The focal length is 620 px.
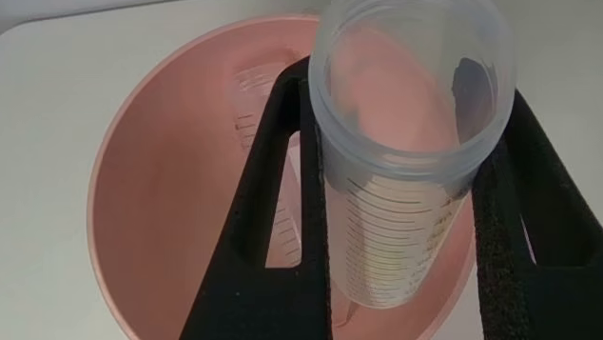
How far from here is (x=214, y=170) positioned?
0.299 meters

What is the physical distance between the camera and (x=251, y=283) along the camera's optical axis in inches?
3.13

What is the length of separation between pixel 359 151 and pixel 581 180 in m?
0.238

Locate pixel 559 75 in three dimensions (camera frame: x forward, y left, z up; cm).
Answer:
(31.4, -13.7, 5.0)

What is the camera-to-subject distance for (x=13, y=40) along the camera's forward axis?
0.354 meters

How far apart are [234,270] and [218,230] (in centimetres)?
22.1

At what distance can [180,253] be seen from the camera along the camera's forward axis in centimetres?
28.3

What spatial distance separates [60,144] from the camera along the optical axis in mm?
334

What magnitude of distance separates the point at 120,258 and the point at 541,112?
0.214 m

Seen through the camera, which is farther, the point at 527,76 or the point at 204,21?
the point at 204,21

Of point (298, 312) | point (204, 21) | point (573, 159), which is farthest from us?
point (204, 21)

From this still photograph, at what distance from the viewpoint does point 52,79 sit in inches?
13.55

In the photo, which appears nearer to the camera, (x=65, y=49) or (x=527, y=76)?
(x=527, y=76)

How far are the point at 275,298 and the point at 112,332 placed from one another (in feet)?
0.825

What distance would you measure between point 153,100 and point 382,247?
159 millimetres

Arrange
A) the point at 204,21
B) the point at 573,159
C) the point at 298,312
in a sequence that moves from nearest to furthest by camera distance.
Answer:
the point at 298,312 < the point at 573,159 < the point at 204,21

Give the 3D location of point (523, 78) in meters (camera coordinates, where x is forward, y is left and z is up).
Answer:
(0.316, -0.118, 0.048)

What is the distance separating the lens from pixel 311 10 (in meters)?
0.340

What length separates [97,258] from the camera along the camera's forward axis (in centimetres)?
23.5

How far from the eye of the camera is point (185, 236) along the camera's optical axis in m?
0.289

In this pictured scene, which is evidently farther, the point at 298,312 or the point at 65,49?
the point at 65,49

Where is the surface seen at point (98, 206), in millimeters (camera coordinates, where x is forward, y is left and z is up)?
(244, 78, -13)
